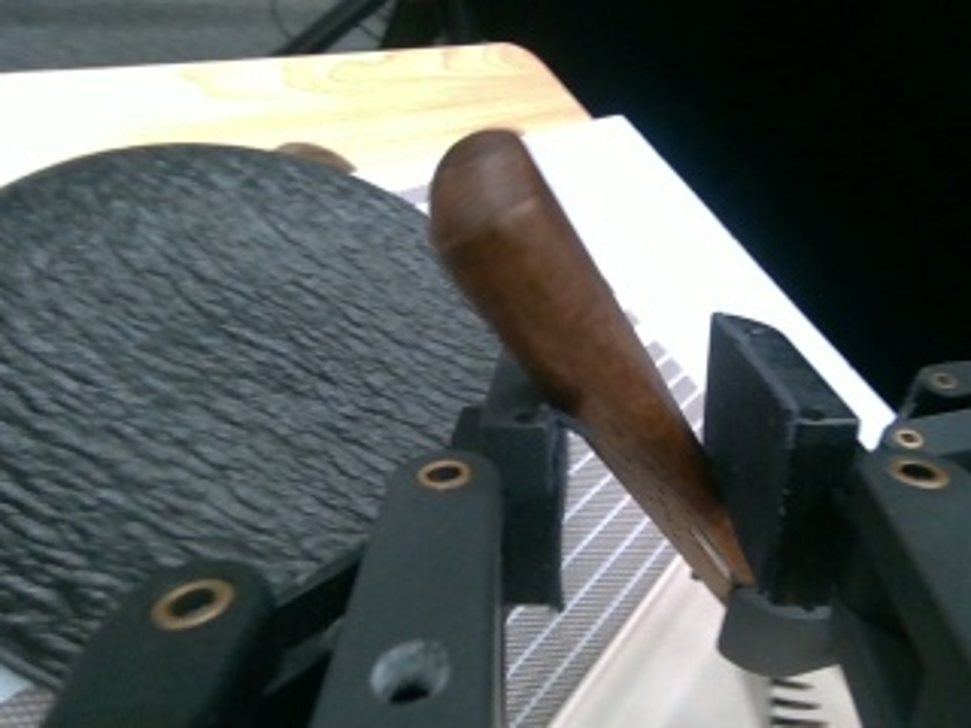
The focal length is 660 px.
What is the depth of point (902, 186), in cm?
77.8
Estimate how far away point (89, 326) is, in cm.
20.3
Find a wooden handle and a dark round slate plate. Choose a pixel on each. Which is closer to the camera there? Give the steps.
Wooden handle: at (505, 238), depth: about 7.2 cm
Dark round slate plate: at (210, 344), depth: about 22.3 cm
Compare the depths: 7.2 < 22.3
Answer: wooden handle
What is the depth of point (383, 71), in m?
0.407
